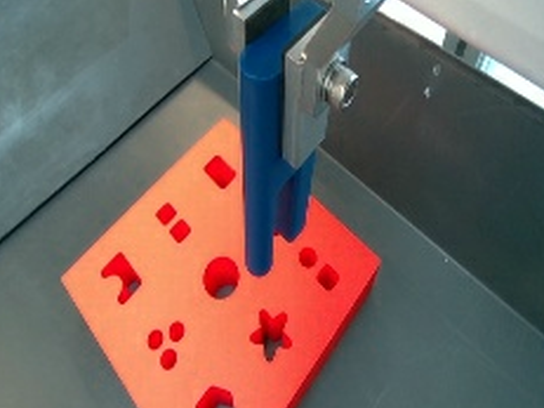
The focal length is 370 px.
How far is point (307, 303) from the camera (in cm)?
34.7
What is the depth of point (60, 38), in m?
0.484
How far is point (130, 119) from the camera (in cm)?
52.2
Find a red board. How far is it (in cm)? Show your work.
Location: (168, 295)
Edges: (123, 215), (300, 392)
Size in pixels = sqrt((300 - 123)^2 + (392 - 215)^2) = 250 px
Physical size: about 23.0 cm
Distance = focal length * physical size / size in pixels = 370 * 23.0 / 250 = 34.0 cm
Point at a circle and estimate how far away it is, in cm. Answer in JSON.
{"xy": [222, 277], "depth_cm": 39.5}
